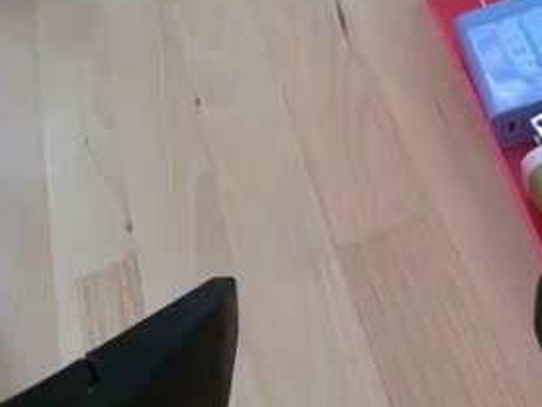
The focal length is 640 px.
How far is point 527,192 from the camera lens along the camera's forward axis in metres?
0.230

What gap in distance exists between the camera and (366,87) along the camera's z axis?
30.7cm

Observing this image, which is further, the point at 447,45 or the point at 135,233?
the point at 135,233

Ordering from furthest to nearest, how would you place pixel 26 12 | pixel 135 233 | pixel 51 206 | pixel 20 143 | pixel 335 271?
pixel 26 12
pixel 20 143
pixel 51 206
pixel 135 233
pixel 335 271

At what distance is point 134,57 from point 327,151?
15.0 centimetres

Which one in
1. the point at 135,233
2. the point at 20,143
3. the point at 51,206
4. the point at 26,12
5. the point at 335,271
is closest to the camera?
the point at 335,271

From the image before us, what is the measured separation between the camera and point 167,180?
0.331 metres

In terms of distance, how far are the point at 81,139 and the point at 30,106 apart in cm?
5.5

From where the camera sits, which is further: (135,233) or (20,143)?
(20,143)

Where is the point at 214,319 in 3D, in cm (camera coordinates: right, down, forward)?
(-0.8, 1.7, 9.3)

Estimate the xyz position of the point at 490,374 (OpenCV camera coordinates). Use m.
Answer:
(0.081, 0.063, 0.227)

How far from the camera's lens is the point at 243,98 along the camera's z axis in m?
0.335

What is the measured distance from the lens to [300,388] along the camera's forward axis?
0.836 feet

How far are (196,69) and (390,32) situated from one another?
0.110 metres

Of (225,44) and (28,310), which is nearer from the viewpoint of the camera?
(28,310)

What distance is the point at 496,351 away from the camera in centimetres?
22.9

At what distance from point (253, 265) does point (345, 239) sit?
4.4 cm

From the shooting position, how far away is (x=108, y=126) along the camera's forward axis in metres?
0.366

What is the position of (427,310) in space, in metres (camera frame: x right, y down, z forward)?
(0.062, 0.042, 0.247)

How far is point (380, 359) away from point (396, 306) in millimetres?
22

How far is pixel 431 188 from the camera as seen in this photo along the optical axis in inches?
10.61

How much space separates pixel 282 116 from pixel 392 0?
8.4cm

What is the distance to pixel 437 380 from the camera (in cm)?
23.4
